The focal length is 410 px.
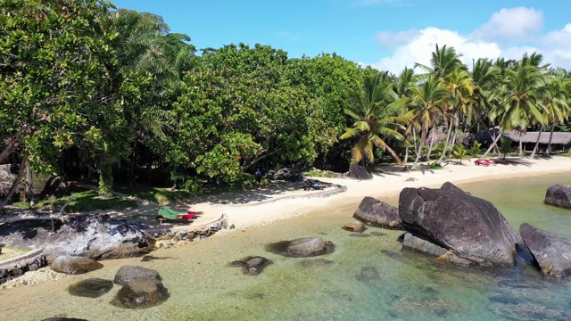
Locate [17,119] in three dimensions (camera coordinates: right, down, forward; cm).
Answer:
(-885, -134, 1343)

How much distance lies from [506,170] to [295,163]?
76.1 ft

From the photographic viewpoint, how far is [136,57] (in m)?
20.7

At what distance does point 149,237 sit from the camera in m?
17.3

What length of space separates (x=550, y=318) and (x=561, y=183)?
3037 cm

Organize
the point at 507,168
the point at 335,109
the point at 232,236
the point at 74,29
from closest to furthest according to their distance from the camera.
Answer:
the point at 74,29
the point at 232,236
the point at 335,109
the point at 507,168

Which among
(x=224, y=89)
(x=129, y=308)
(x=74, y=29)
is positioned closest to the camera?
(x=129, y=308)

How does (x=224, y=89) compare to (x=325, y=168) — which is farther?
(x=325, y=168)

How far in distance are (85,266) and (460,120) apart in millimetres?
55263

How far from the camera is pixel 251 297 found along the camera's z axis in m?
12.9

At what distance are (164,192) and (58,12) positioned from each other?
11884 mm

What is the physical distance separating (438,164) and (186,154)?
28.6 m

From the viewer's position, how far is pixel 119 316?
11.6m

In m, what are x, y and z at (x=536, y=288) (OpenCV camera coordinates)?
(8.47, 4.32, 13.72)

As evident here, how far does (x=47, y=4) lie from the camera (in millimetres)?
14844

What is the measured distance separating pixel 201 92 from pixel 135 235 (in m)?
9.02

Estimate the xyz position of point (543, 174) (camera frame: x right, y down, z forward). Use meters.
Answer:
(26.65, 1.43, 41.97)

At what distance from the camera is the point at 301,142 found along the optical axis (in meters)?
26.6

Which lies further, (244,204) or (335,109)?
(335,109)

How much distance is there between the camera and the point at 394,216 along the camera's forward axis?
21.2 meters

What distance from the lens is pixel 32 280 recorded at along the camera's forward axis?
13719mm

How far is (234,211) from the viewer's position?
2244 cm
